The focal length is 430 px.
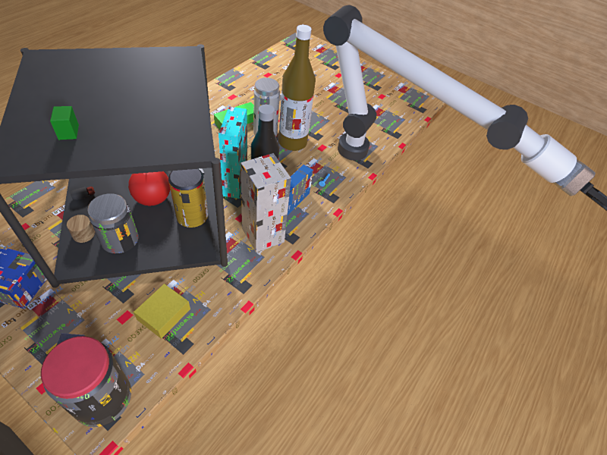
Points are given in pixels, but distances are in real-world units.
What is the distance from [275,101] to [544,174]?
601 mm

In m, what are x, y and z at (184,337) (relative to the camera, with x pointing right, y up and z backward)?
(-0.212, -0.196, -0.772)

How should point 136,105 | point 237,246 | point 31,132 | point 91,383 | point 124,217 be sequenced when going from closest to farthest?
point 91,383
point 31,132
point 136,105
point 124,217
point 237,246

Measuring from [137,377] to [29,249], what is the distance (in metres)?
0.275

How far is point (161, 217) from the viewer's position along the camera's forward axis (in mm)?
917

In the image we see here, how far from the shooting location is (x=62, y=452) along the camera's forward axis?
1336mm

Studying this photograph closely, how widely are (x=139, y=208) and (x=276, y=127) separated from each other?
0.394 meters

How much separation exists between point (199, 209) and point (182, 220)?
4.7cm

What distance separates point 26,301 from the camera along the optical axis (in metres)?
0.774

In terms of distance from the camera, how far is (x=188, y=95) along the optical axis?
74.8cm

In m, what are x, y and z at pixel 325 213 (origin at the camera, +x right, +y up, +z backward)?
(0.051, 0.032, -0.986)

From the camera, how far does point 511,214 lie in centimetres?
215.9

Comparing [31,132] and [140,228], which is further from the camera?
[140,228]

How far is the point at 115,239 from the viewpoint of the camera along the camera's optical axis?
810 millimetres

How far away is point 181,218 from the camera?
884mm

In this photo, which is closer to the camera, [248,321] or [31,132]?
[31,132]

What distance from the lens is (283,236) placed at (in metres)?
0.904
